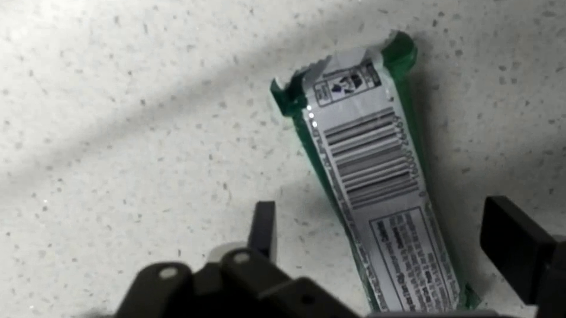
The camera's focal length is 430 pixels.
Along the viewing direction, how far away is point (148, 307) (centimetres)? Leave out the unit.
9.6
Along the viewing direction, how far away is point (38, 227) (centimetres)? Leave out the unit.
19.6
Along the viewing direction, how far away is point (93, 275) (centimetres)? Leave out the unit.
20.3
